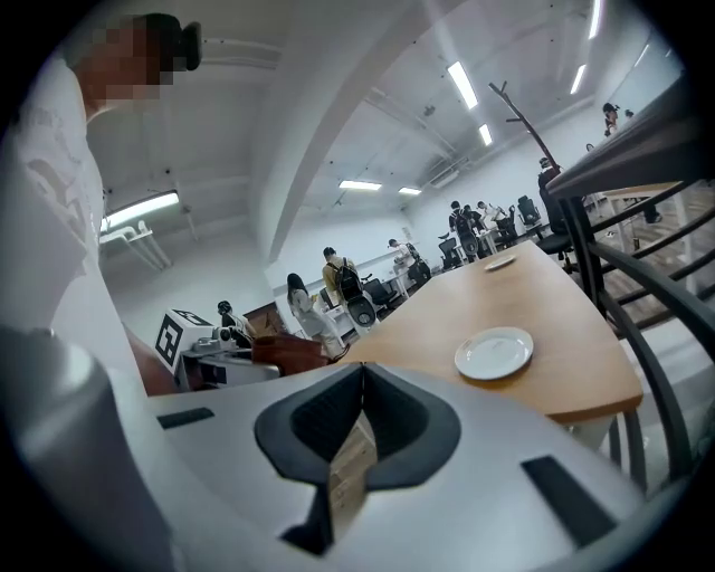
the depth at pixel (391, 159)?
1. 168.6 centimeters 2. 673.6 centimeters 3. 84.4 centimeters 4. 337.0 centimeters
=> 4.
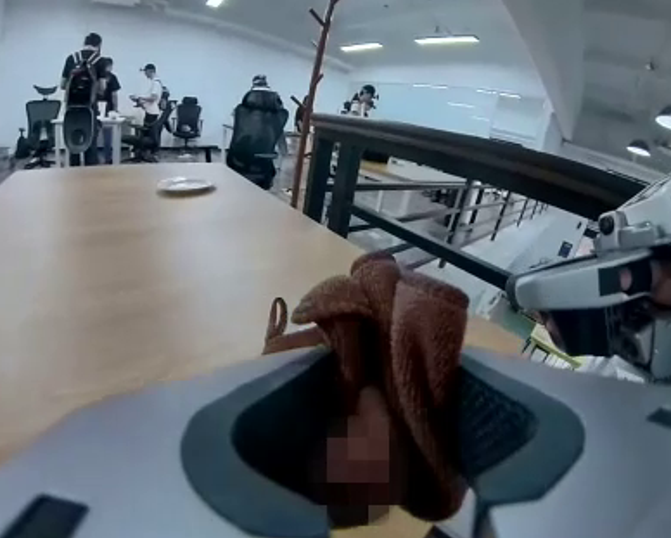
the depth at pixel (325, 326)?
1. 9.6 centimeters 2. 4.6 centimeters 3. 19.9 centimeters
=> 1.
